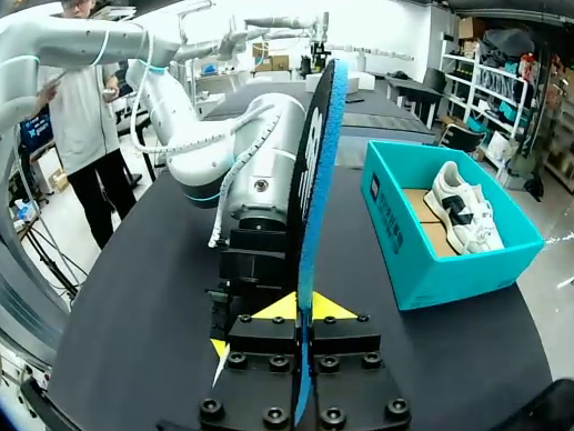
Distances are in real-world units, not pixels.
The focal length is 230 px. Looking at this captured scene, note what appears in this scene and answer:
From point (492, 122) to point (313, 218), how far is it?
3.961 metres

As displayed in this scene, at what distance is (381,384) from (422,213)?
55.1 cm

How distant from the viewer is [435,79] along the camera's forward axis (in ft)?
9.951

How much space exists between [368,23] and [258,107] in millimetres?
4474

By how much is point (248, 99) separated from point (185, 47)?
660mm

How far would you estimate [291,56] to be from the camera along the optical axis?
3.406 meters

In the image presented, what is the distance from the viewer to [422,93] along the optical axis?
8.157 ft

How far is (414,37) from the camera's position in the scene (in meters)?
2.955

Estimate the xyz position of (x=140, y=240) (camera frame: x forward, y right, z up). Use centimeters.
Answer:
(48.4, -35.7, -6.3)

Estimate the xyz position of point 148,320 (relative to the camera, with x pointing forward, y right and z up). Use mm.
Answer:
(331, -250, -186)

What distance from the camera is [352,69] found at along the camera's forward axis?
3216mm

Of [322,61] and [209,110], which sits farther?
[209,110]

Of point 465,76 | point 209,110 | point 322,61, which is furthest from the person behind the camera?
point 465,76

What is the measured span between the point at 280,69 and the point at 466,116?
131.41 inches

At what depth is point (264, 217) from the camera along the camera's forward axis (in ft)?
0.912

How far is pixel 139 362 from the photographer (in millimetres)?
267

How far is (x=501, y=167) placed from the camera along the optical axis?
1.993 metres

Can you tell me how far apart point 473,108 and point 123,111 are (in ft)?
22.005

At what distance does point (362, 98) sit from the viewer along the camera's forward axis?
61.18 inches

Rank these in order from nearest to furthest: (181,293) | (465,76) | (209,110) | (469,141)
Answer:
1. (181,293)
2. (469,141)
3. (209,110)
4. (465,76)

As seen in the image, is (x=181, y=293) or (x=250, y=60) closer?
(x=181, y=293)

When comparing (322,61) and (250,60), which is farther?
(250,60)

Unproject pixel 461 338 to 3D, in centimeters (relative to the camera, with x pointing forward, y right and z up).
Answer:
(26.9, 28.5, -21.2)
